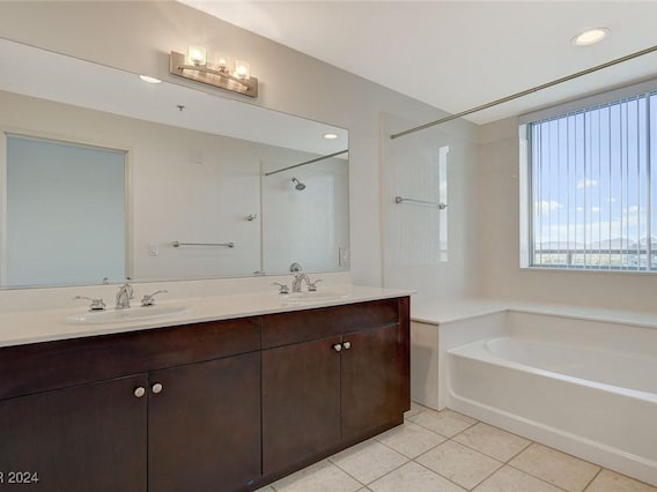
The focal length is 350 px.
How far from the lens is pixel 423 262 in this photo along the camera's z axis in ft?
10.3

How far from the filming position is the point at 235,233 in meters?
2.09

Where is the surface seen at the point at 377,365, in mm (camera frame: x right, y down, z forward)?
(286, 690, 2023)

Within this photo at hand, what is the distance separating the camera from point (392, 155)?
9.42 ft

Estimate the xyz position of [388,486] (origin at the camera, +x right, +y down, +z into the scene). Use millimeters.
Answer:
(281, 1128, 1641)

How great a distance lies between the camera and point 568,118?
3.06m

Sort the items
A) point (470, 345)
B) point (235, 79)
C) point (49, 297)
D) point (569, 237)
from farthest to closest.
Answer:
point (569, 237)
point (470, 345)
point (235, 79)
point (49, 297)

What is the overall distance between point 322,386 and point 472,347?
1.35 meters

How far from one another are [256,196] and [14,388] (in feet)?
4.60

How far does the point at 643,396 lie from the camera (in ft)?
5.46

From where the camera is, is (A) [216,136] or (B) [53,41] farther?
(A) [216,136]

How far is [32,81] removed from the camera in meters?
1.57

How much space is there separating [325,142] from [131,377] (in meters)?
1.82

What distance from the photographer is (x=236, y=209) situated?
210 cm

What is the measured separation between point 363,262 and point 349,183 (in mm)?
608

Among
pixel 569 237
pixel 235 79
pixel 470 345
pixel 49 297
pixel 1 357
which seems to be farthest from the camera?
pixel 569 237

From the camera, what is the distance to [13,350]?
109 cm

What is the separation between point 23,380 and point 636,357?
10.8ft

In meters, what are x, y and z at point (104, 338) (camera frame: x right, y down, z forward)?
(-0.75, 0.31, 1.23)

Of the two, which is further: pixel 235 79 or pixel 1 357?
pixel 235 79

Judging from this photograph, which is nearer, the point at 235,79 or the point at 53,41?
the point at 53,41

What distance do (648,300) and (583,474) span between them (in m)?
1.69

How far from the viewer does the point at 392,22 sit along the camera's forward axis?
201 cm
